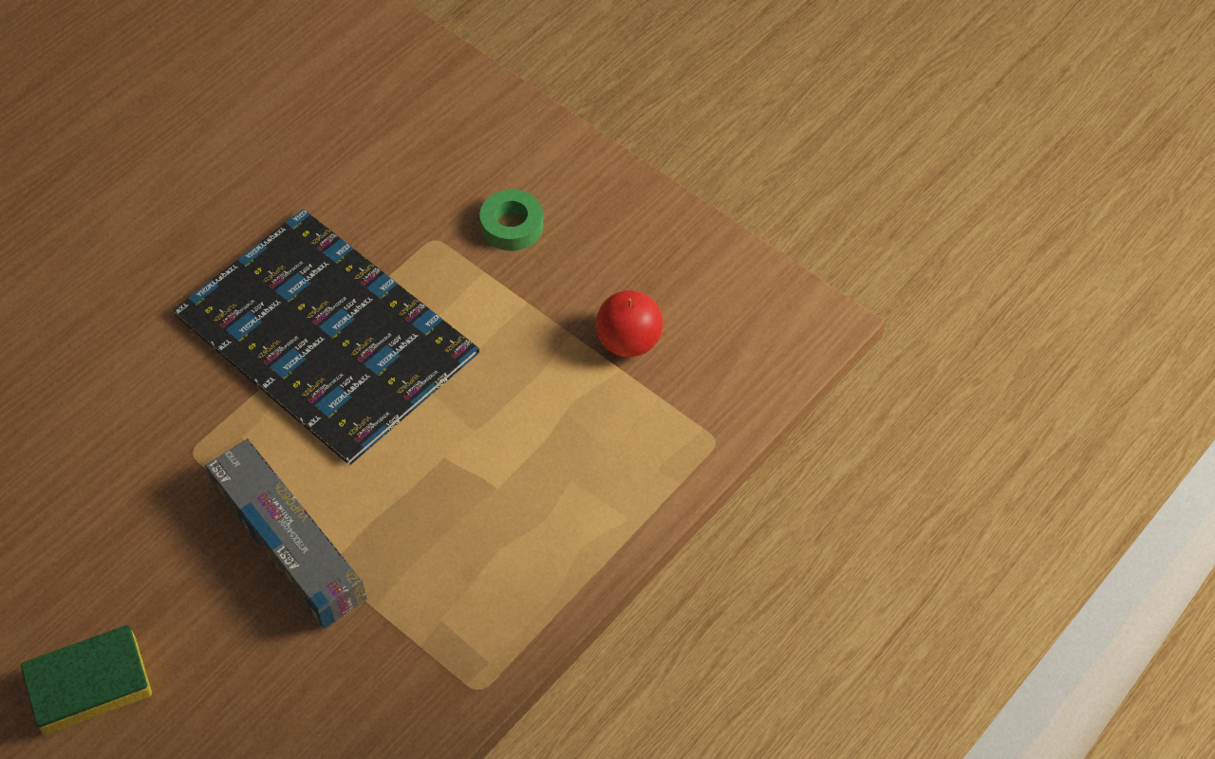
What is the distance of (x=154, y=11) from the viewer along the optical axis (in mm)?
1841

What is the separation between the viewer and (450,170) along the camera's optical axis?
1.727 meters

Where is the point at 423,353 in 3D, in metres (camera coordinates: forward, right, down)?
(1.597, -0.169, -0.024)

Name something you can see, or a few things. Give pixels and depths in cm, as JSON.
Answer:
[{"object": "book", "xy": [327, 335], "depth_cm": 160.7}, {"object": "box", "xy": [287, 533], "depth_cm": 146.3}]

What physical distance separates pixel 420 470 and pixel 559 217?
1.013 feet

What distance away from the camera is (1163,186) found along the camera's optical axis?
110.47 inches

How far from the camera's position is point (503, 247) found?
167.0 cm

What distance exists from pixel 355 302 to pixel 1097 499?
1.303 meters

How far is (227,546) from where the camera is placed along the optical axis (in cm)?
150.0

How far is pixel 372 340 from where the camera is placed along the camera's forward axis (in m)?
1.605

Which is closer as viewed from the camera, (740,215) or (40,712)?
(40,712)

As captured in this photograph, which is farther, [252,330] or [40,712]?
[252,330]

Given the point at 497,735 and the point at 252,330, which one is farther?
the point at 252,330

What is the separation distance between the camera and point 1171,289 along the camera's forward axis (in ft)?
8.841

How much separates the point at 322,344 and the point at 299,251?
0.111 metres

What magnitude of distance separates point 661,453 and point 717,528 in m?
0.929

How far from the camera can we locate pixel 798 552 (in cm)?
244.3

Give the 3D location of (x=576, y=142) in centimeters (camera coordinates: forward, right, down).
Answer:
(174.8, -3.1, -23.9)
